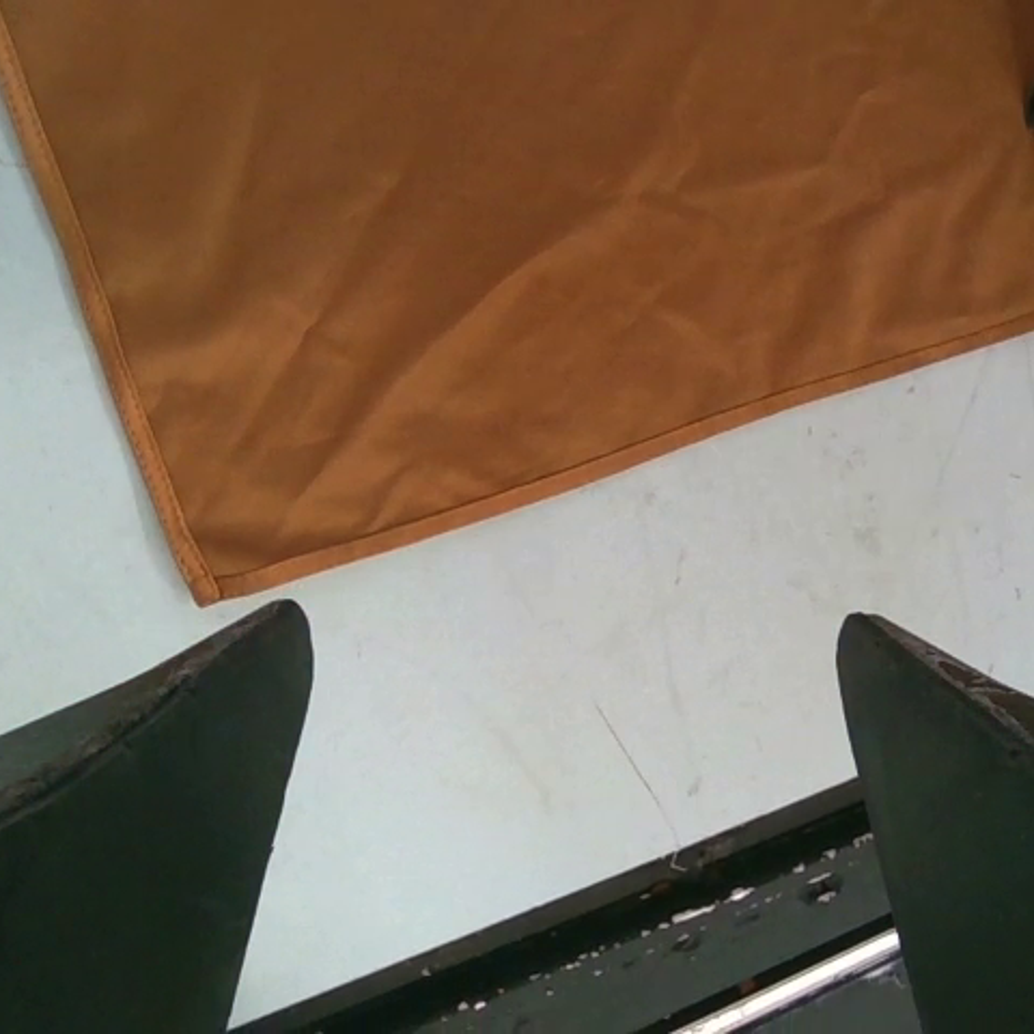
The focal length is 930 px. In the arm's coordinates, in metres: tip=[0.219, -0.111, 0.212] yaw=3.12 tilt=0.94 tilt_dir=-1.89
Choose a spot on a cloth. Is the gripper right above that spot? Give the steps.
Cloth: at (487, 238)
Where the gripper would land: (371, 572)
Error right in the picture ≈ 0.044 m
Error up in the picture ≈ 0.127 m
Picture right, in the arm's axes = (cos(yaw), sin(yaw)) = (cos(3.12), sin(3.12)) = (-1.000, 0.022)
Picture up, in the arm's axes = (-sin(yaw), cos(yaw)) = (-0.022, -1.000)
Move = error right * picture right + error up * picture up = 0.044 * (-1.000, 0.022) + 0.127 * (-0.022, -1.000) = (-0.047, -0.126) m
New position = tip + move = (0.219, -0.111) + (-0.047, -0.126) = (0.172, -0.237) m
Length of the move = sqrt((-0.047)^2 + (-0.126)^2) = 0.134 m
Lined up (within 0.02 m)? 0.134 >= 0.02, so no
